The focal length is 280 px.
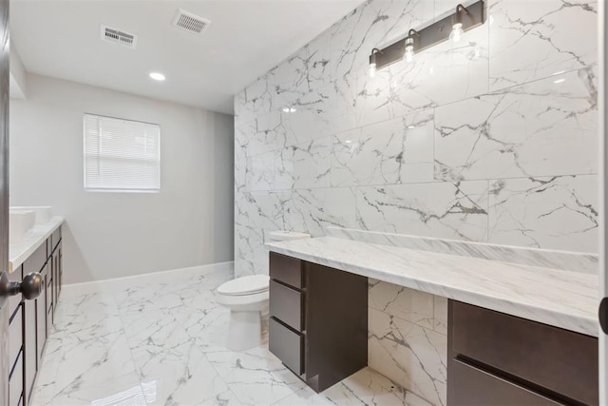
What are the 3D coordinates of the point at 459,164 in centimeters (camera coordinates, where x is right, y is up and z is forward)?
(82, 20, 149)

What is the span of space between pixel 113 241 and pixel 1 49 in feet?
11.3

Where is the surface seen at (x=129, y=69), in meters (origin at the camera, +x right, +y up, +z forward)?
(-1.83, 1.40, 2.96)

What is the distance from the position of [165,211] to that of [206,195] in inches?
24.3

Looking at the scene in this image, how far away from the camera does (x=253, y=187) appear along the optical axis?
10.8 feet

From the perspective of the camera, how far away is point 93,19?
84.6 inches

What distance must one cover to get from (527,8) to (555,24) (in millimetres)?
150

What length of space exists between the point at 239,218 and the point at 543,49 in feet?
10.2

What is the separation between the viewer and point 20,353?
129 cm

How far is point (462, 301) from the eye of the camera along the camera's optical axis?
95 cm

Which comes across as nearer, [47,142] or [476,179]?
[476,179]

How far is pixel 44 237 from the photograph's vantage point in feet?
5.76

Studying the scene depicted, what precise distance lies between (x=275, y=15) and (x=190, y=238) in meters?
3.16

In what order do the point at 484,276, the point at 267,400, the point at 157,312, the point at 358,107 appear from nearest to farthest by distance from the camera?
the point at 484,276
the point at 267,400
the point at 358,107
the point at 157,312

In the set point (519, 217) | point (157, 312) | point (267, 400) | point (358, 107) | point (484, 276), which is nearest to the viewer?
point (484, 276)

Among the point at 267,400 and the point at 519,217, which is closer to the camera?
the point at 519,217

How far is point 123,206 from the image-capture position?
11.9ft

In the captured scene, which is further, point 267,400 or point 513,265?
point 267,400

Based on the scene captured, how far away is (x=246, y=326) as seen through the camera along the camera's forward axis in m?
2.17

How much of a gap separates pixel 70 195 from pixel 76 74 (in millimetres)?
1341

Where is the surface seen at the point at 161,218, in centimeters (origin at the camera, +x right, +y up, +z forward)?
(-198, -21, 392)

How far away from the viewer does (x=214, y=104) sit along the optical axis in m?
4.02

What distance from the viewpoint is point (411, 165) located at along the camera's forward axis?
169 centimetres
